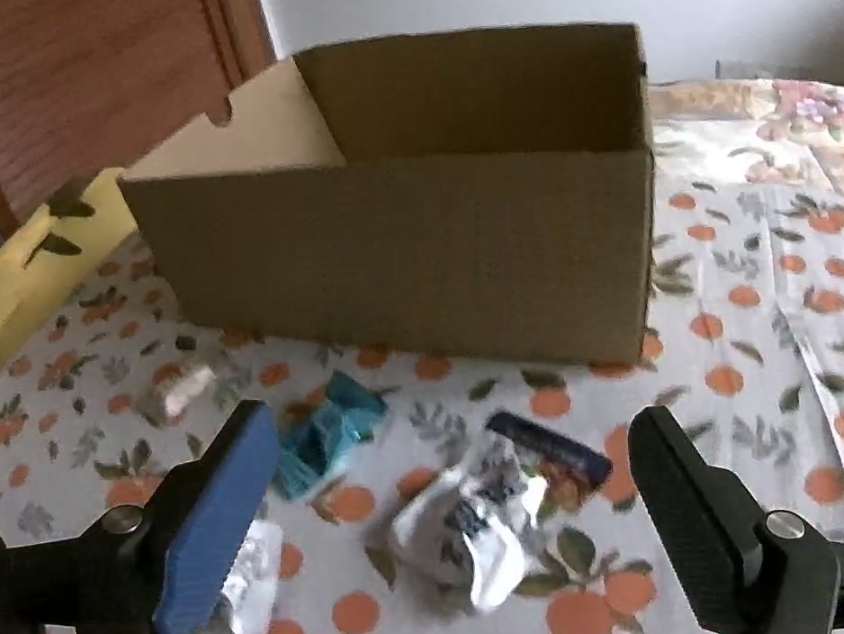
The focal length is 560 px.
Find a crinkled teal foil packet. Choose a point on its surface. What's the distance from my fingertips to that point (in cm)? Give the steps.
Where the fingertips would meet: pixel (457, 415), depth ≈ 12.9 cm
Crinkled teal foil packet: pixel (327, 432), depth ≈ 25.7 cm
Forward = object depth − fingertip depth = 25.7 − 12.9 = 12.8 cm
Right of the fingertips ≈ -6.2 cm
Down from the fingertips ≈ 4.7 cm
Total distance = √(forward² + right² + down²) = √(12.8² + (-6.2)² + 4.7²) = 15.0 cm
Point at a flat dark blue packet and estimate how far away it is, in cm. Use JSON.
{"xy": [549, 442], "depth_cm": 23.2}
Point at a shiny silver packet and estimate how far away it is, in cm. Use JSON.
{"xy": [251, 573], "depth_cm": 20.3}
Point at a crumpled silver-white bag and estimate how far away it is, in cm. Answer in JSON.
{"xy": [468, 520], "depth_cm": 20.4}
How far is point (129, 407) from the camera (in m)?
0.31
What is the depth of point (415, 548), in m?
0.21
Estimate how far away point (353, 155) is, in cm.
51.4
